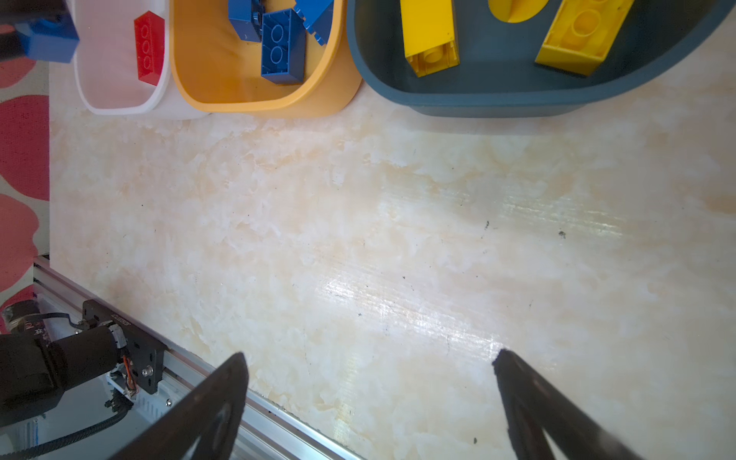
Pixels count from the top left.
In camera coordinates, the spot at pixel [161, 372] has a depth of 0.360 meters.
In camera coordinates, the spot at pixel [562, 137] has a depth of 0.167 meters.
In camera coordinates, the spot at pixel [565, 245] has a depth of 0.170 meters.
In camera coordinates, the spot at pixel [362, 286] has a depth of 0.230 meters.
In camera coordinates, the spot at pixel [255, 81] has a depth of 0.261 meters.
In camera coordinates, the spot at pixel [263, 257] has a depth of 0.274 meters.
